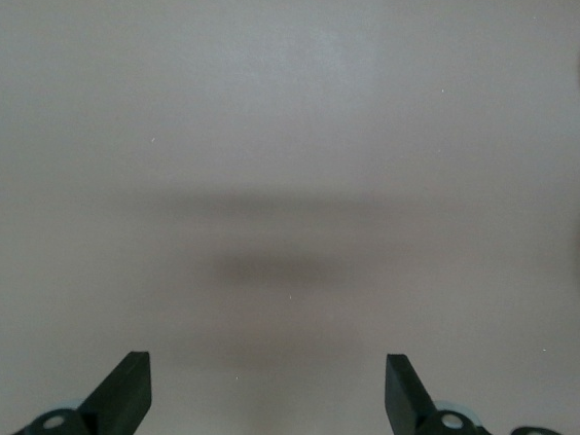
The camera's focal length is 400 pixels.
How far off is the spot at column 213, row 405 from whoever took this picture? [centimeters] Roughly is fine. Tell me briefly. 60 centimeters.
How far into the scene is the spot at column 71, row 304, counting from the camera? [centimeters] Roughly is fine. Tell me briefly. Somewhere near 56 centimeters.
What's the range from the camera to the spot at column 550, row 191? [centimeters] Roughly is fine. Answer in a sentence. The camera is 53 centimeters from the spot at column 550, row 191.
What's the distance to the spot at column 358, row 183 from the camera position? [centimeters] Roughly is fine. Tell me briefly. 52 centimeters, roughly.
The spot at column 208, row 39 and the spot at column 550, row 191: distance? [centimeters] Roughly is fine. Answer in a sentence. It's about 49 centimeters.
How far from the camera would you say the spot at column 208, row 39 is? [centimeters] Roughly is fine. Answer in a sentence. The camera is 48 centimeters from the spot at column 208, row 39.
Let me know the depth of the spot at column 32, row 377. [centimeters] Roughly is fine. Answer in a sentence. It's 58 centimeters away.
